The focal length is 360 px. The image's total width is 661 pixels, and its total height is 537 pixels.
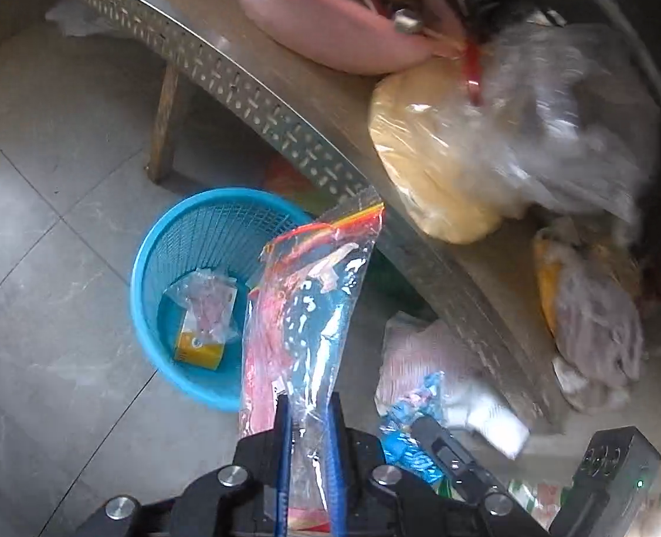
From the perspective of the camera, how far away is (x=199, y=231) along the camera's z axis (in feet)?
1.393

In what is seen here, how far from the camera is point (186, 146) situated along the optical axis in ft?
2.000

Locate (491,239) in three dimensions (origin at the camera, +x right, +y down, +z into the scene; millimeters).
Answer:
(181, -37, 380)

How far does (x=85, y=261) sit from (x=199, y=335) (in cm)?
22.4

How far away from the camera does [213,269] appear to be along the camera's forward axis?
1.715ft

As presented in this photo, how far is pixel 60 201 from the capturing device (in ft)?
1.541

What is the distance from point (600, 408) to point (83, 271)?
79.5 cm

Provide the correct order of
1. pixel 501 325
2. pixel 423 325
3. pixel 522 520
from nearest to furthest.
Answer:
pixel 522 520, pixel 501 325, pixel 423 325

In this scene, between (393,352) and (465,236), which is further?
(393,352)

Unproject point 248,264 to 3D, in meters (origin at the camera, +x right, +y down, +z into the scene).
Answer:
(-0.122, -0.008, 0.533)

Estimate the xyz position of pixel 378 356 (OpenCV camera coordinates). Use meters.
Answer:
(0.096, 0.172, 0.698)

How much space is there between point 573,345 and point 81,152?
810 millimetres

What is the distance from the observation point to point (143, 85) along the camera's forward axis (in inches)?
23.56

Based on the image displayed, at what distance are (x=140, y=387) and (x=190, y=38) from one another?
469mm

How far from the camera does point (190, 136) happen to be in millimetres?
620

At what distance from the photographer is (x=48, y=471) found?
1.139 ft

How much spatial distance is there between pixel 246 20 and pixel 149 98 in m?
0.414

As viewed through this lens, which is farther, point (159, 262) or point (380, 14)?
point (159, 262)

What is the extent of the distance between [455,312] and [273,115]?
26.7 cm

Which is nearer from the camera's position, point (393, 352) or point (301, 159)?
point (301, 159)

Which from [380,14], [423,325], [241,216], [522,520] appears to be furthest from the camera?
[423,325]

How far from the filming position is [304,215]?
0.438 metres

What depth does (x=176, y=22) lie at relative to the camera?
0.865 feet
